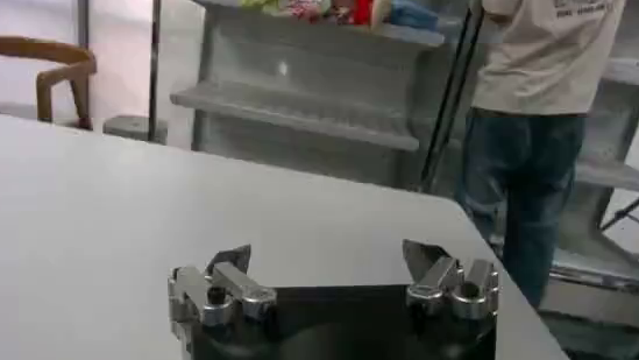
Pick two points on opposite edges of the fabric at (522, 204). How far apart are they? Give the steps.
Physical size ≈ 31.8 cm
Endpoints: (456, 195), (561, 210)
Size in pixels = √((561 - 456)² + (210 - 195)²) = 106 px
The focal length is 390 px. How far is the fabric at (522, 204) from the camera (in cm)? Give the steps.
Distance from the camera = focal length · physical size / size in pixels = 390 · 31.8 / 106 = 117.0 cm
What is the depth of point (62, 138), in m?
0.638
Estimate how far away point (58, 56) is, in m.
1.746
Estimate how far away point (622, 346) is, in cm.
145.6
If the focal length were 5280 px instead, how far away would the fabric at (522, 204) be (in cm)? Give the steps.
Distance from the camera = focal length · physical size / size in pixels = 5280 · 31.8 / 106 = 1584.0 cm
